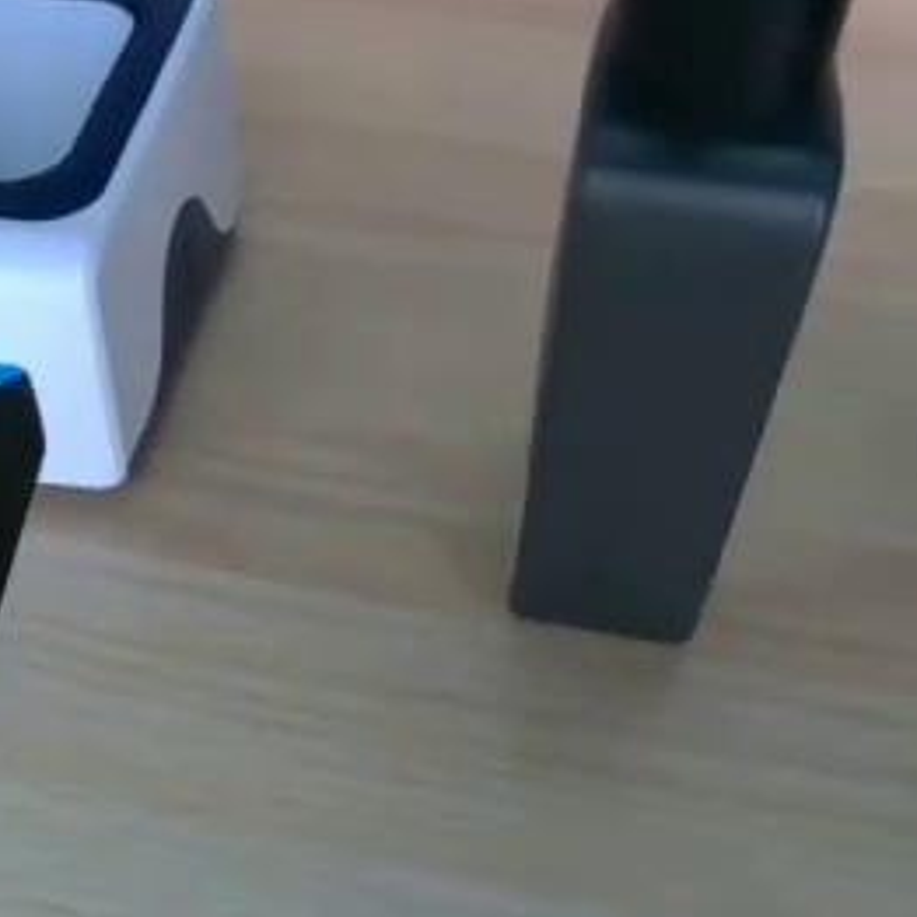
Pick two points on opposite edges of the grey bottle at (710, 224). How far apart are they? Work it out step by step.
Actual span ~ 3.3 cm
Opposite edges: (568, 199), (823, 244)
Apparent span = sqrt((823 - 568)**2 + (244 - 199)**2) = 259 px
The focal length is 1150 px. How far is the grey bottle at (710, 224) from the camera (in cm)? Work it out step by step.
Distance = focal length * actual span / apparent span = 1150 * 3.3 / 259 = 14.7 cm
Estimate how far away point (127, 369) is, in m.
0.223
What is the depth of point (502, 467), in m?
0.246
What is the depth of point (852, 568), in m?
0.229
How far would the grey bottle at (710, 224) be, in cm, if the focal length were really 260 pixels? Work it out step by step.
Distance = focal length * actual span / apparent span = 260 * 3.3 / 259 = 3.3 cm
